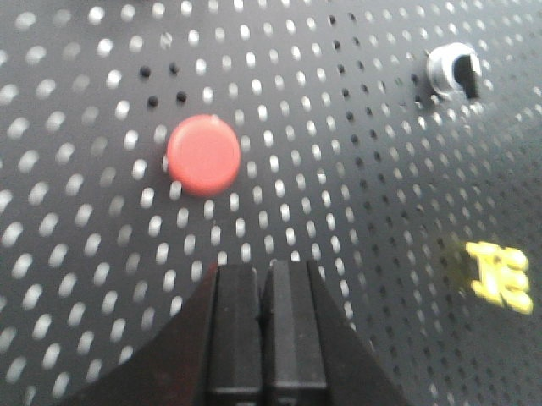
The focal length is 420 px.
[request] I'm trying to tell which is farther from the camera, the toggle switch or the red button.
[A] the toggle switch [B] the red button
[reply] [A] the toggle switch
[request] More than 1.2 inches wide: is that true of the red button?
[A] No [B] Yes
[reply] [B] Yes
